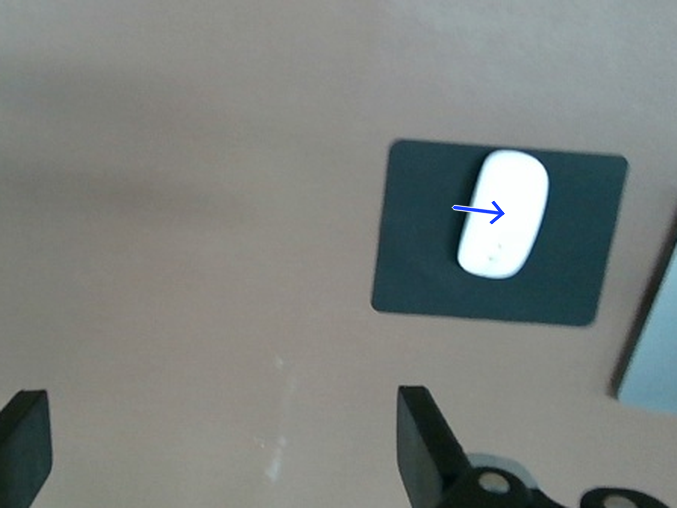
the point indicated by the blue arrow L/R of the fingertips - Right
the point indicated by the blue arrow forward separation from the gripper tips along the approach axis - 338 mm
